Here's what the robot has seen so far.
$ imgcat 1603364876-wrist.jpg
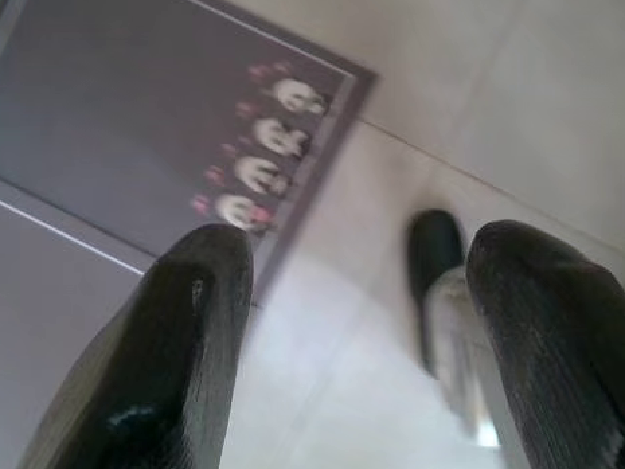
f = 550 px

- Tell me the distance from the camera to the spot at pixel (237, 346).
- 91 mm.
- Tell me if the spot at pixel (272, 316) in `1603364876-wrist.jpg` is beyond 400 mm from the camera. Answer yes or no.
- Yes.
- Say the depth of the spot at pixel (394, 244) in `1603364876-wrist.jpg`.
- 636 mm.
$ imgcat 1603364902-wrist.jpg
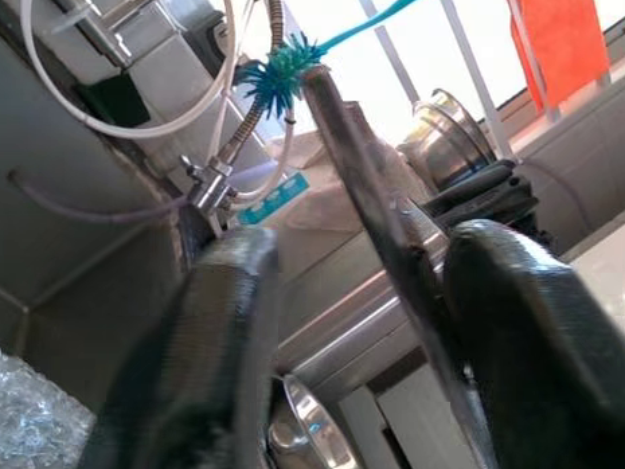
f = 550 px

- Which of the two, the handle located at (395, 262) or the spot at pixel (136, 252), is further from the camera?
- The spot at pixel (136, 252).
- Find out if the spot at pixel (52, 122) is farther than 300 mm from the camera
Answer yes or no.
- Yes.
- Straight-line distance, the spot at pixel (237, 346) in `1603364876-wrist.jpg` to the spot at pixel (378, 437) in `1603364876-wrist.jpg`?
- 601 mm.
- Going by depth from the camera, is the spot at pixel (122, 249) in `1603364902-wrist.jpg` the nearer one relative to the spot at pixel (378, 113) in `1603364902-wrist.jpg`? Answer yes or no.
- Yes.
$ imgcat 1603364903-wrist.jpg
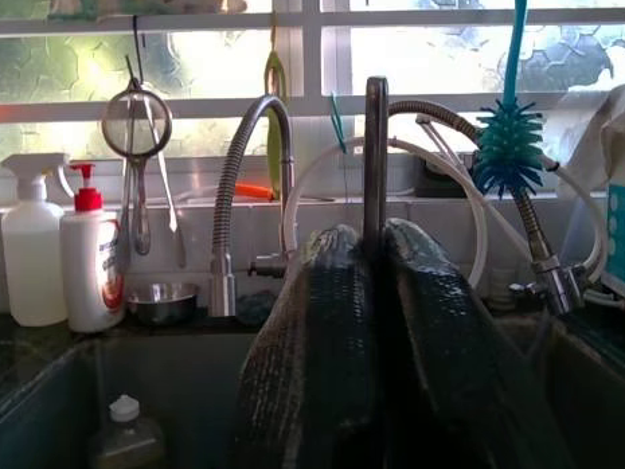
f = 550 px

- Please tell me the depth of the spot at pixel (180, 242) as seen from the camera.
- 642 mm.
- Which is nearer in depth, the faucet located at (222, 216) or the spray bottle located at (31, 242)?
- The faucet.
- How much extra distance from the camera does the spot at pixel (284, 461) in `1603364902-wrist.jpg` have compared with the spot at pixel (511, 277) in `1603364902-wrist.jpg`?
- 354 mm.
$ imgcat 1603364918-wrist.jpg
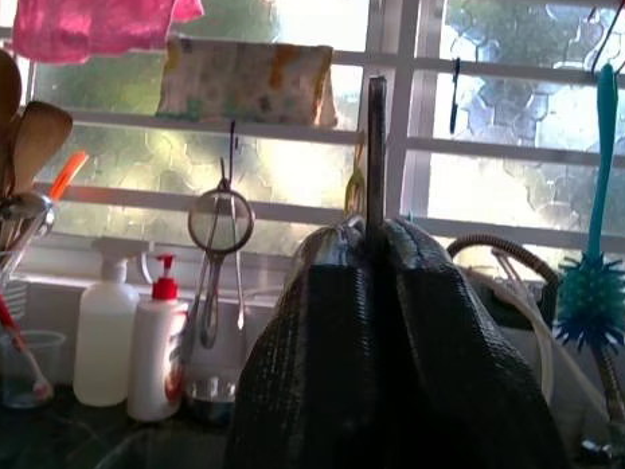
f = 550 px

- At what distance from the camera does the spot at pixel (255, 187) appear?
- 696 mm.
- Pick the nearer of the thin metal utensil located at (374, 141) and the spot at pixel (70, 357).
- The thin metal utensil located at (374, 141).
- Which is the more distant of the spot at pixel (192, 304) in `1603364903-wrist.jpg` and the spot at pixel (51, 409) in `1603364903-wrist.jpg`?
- The spot at pixel (192, 304) in `1603364903-wrist.jpg`.
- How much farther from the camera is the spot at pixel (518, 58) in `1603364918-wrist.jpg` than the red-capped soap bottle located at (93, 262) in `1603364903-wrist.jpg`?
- 91 mm.
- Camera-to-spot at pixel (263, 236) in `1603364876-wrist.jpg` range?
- 643 mm.
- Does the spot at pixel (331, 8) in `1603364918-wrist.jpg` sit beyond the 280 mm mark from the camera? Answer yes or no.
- Yes.
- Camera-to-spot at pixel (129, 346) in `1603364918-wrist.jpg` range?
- 617 mm.
